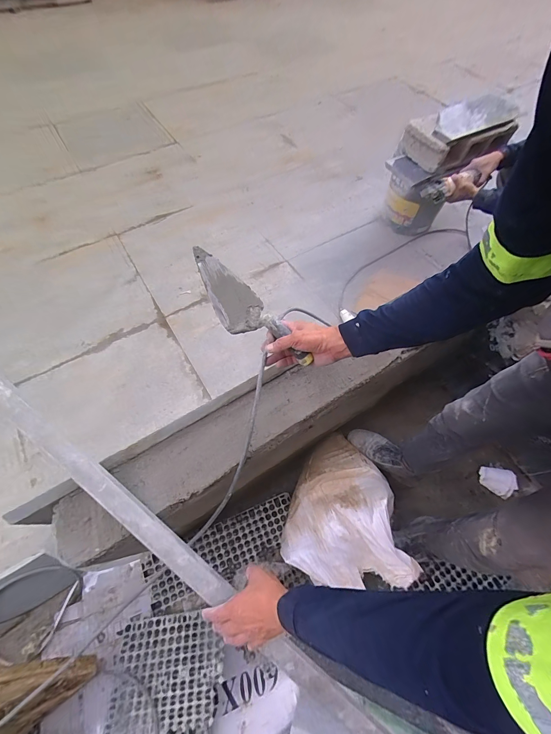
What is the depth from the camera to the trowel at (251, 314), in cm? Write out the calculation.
Opposite edges: (193, 247), (303, 366)
Physical size across the view ≈ 32.4 cm
Apparent size = √((303 − 193)² + (366 − 247)²) = 162 px
Focal length ≈ 300 px
Depth = focal length × physical size / apparent size = 300 × 32.4 / 162 = 60.0 cm
